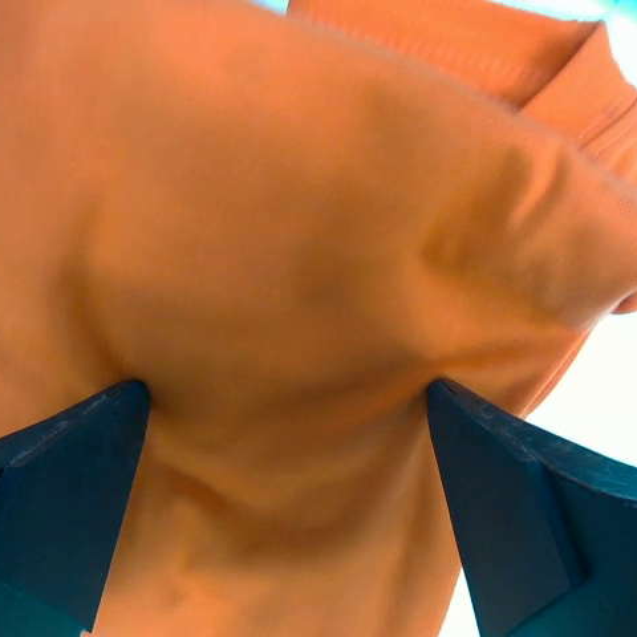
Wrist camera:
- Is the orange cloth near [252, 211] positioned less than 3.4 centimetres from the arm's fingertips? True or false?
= false
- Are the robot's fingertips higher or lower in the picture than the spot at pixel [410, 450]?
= higher
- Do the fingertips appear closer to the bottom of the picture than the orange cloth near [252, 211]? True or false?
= true
